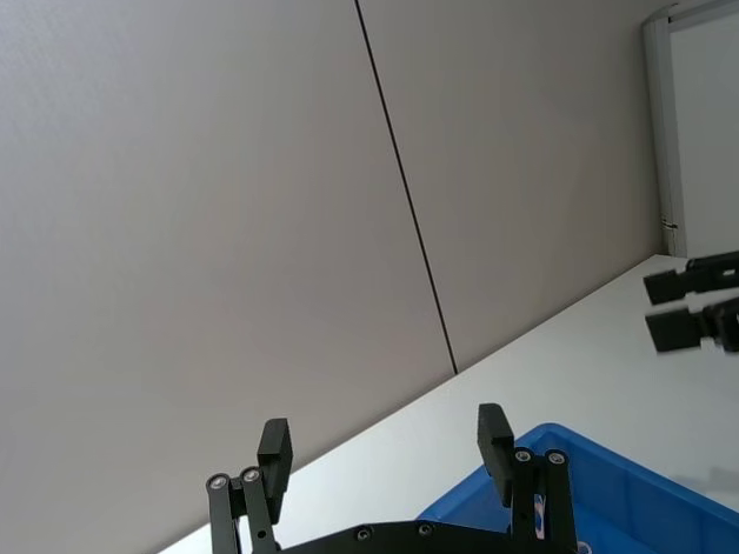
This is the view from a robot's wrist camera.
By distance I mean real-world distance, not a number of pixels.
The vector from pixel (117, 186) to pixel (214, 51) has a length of fifteen centimetres.
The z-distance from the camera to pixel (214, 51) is forty-two centimetres.
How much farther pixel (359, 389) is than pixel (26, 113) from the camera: nineteen centimetres.
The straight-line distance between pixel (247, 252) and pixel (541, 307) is forty-three centimetres.
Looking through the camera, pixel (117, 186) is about forty-one centimetres away.
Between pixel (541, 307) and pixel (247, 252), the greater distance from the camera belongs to pixel (541, 307).
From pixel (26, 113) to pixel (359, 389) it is forty-two centimetres.
